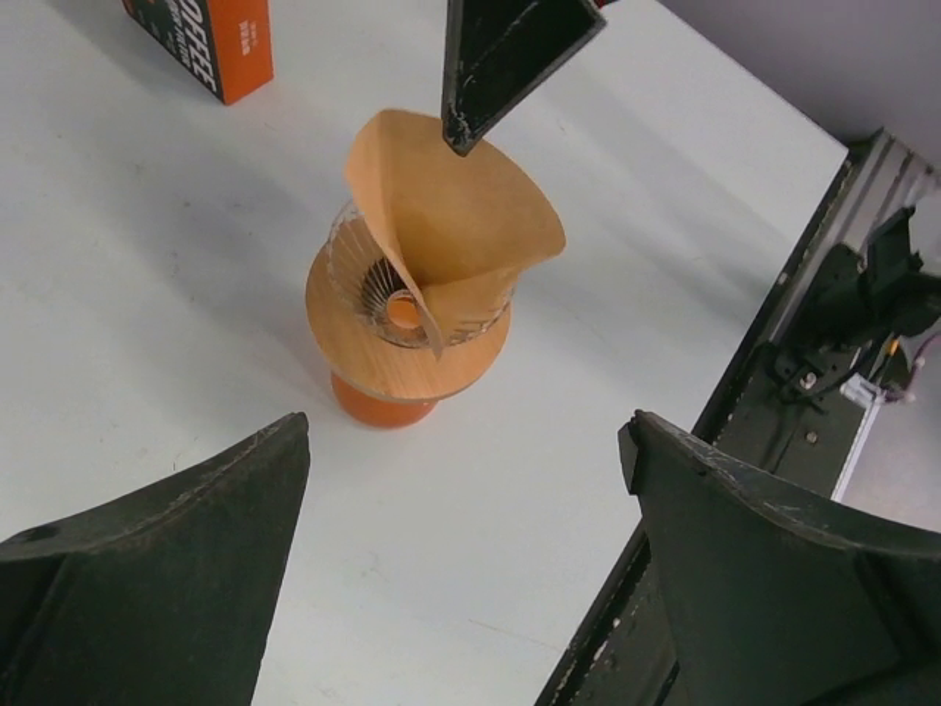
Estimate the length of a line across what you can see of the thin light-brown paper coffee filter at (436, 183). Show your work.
Physical size ~ 10.5 cm
Endpoints: (388, 111), (508, 291)
Size in pixels = sqrt((508 - 388)**2 + (291 - 111)**2) = 216 px
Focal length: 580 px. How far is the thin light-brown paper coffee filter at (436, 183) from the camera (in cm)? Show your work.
Distance from the camera = focal length * physical size / size in pixels = 580 * 10.5 / 216 = 28.2 cm
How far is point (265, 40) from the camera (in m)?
0.483
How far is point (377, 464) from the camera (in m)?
0.439
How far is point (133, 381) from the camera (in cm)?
41.5
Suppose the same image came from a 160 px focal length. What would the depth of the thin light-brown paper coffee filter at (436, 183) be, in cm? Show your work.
Distance from the camera = focal length * physical size / size in pixels = 160 * 10.5 / 216 = 7.8 cm
